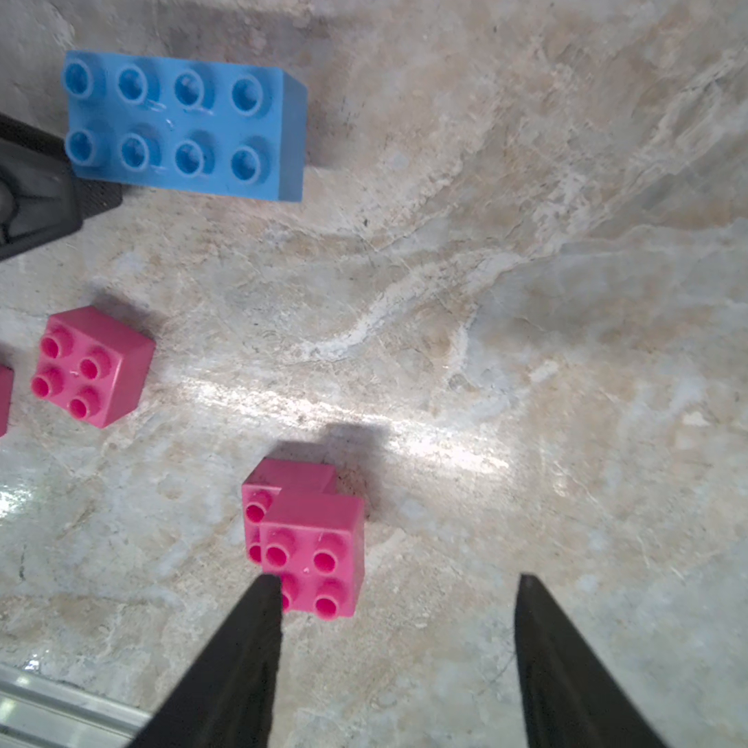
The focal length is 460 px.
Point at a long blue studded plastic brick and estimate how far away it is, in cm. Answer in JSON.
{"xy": [170, 122], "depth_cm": 13.0}
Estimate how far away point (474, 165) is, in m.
0.155
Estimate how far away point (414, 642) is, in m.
0.201
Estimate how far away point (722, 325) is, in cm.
15.4
